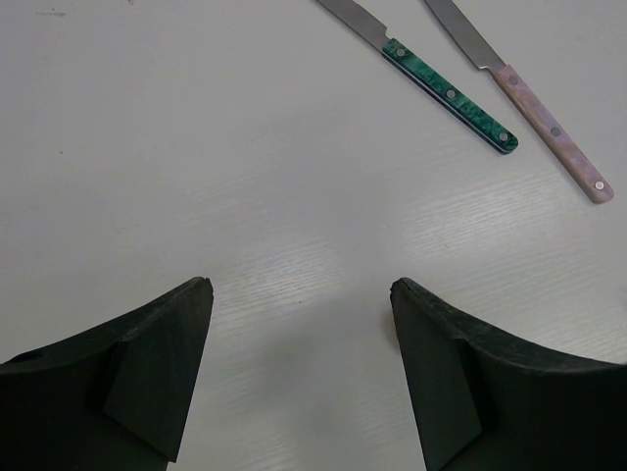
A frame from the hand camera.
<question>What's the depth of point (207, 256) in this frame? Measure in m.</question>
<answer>Roughly 0.250 m from the viewpoint.</answer>
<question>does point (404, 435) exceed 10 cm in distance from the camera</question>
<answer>Yes.</answer>
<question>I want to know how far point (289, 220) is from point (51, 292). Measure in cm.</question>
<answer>Best guess: 16.1 cm.</answer>
